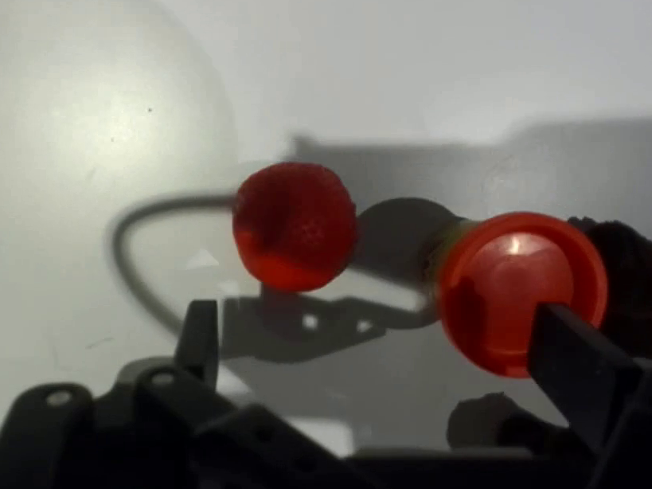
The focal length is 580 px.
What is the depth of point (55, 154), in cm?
22.5
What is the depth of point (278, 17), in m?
0.219
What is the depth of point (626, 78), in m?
0.223
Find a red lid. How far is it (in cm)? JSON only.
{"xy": [523, 262], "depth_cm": 17.4}
